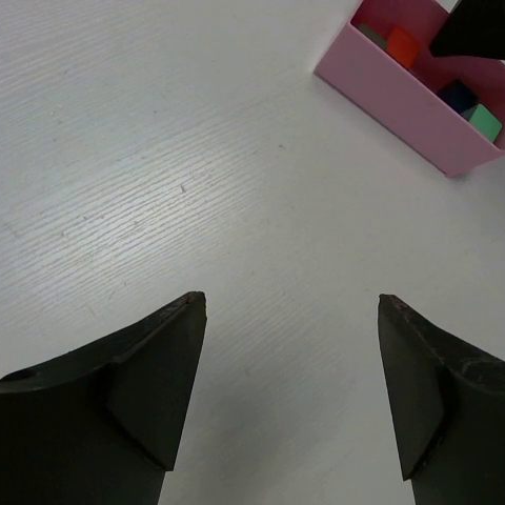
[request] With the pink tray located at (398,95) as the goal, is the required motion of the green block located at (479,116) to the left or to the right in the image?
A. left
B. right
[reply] A
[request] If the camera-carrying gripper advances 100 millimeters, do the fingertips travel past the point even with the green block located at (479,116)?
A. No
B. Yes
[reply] A
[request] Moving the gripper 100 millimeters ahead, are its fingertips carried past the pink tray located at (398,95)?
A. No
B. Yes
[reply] A
